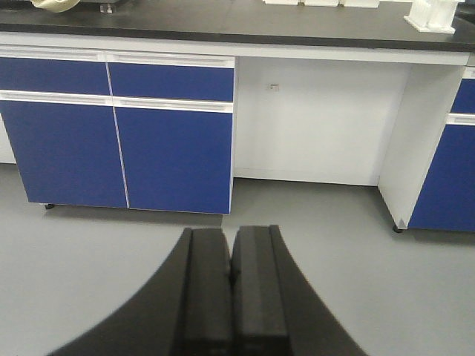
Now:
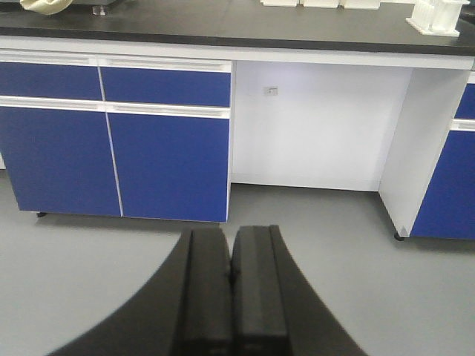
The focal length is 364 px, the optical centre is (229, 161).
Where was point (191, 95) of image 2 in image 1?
[196, 90]
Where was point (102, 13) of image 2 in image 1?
[109, 11]
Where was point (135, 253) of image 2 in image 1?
[140, 243]
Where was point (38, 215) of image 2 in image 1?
[47, 207]
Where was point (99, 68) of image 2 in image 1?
[106, 64]
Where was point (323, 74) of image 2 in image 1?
[323, 70]
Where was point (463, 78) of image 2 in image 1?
[458, 74]
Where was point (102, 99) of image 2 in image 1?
[110, 93]
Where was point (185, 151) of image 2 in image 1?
[190, 145]
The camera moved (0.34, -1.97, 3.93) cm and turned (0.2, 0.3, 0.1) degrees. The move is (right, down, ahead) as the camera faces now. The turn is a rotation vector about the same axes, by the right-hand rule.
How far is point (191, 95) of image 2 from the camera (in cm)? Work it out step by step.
In image 1: (196, 90)
Lens distortion: small
With the camera's turn undone = (196, 90) rotated by (-0.2, -0.3, -0.1) degrees = (194, 91)
Shift in y = 91 - 95 = -4 px, too small to triangulate
Depth: about 109.7 cm
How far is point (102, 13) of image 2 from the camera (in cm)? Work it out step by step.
In image 1: (109, 11)
Lens distortion: small
With the camera's turn undone = (109, 11) rotated by (-0.2, -0.3, -0.1) degrees = (107, 12)
Shift in x = 107 - 102 = 5 px, too small to triangulate
Depth: about 118.3 cm
